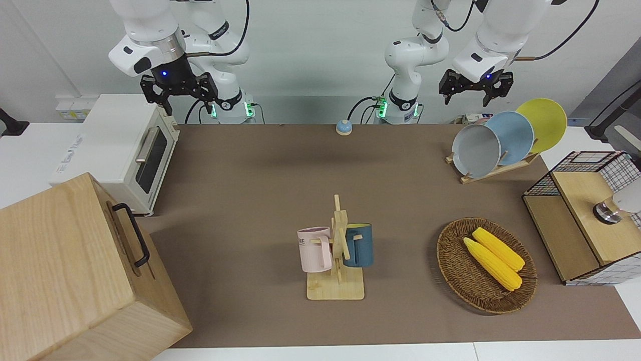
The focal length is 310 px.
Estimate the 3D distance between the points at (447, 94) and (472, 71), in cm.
15.7
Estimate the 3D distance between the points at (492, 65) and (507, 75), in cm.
13.5
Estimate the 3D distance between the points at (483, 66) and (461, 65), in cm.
3.7
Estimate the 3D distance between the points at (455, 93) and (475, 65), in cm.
14.9
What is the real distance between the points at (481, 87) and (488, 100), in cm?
6.8
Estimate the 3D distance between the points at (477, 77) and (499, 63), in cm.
4.6
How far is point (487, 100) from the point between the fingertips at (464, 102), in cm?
5.2
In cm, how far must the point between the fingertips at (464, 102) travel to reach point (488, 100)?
5.4
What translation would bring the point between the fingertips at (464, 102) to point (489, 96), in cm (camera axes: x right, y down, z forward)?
4.0, -0.3, -4.2
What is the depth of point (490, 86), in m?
0.721
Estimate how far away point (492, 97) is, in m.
0.739
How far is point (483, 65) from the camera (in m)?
0.587
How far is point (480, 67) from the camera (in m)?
0.588
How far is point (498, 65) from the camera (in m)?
0.590
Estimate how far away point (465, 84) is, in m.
0.708
